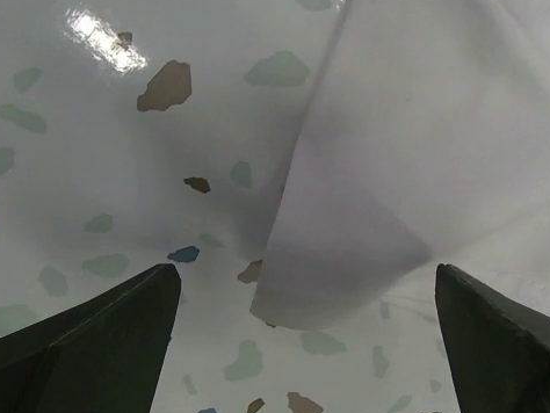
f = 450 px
Need depth of the white t-shirt at (x=497, y=127) from the camera.
around 165 millimeters
Looking at the image, how far left or right of the fingertips is the white t-shirt at (x=497, y=127)?
right by 70 millimeters
